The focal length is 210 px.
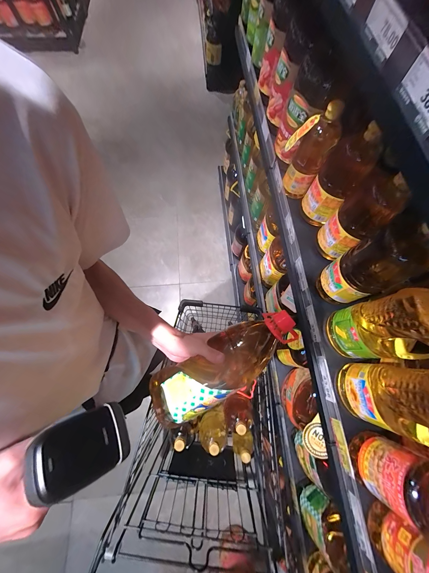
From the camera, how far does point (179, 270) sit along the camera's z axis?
4.983ft

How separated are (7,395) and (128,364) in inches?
10.07

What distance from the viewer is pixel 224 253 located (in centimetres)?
152.4

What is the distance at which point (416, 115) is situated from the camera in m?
0.241

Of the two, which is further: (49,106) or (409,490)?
(409,490)

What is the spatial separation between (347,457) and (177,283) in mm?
1244

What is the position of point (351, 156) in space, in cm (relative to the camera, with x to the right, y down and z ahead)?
(30.5, -28.9, 46.0)

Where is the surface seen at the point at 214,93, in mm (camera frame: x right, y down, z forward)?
(4, -1816, 1947)

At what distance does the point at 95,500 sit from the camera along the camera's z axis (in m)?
1.076

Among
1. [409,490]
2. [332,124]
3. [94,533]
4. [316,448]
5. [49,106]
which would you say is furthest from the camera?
[94,533]

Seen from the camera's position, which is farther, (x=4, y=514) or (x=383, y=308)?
(x=383, y=308)

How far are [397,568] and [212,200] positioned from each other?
1.808 m

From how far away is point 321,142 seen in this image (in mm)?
499

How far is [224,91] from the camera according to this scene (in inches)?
70.92

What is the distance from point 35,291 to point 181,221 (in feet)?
4.998

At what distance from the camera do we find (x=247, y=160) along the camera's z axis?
1070mm

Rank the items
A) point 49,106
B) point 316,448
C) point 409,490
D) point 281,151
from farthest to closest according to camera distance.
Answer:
point 281,151 > point 316,448 > point 409,490 > point 49,106

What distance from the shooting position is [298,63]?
0.532m

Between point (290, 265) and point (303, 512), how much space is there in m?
0.793

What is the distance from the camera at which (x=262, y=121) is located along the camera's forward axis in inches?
29.00

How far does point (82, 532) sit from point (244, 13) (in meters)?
2.447

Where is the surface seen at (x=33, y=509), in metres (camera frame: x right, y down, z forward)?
(-0.178, 0.220, 0.203)

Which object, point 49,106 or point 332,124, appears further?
point 332,124
